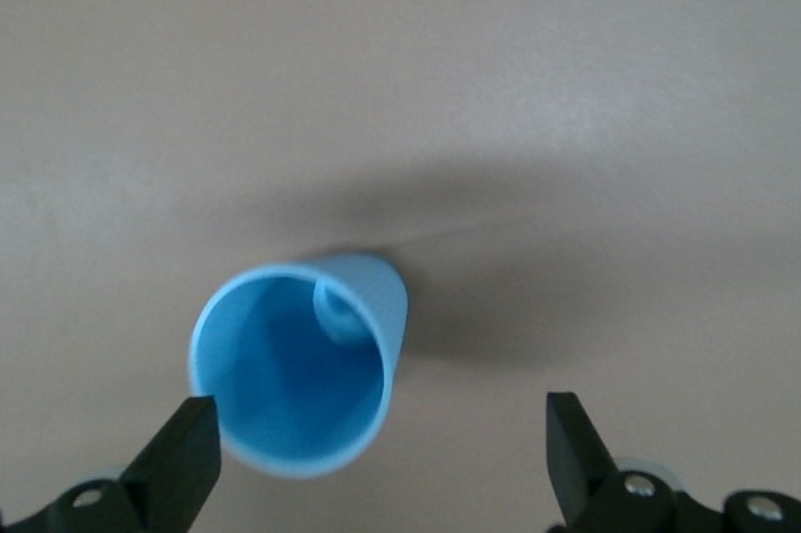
Give the pixel coordinates of the cup.
=> <298, 381>
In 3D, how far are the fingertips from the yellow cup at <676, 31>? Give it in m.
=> not in this picture
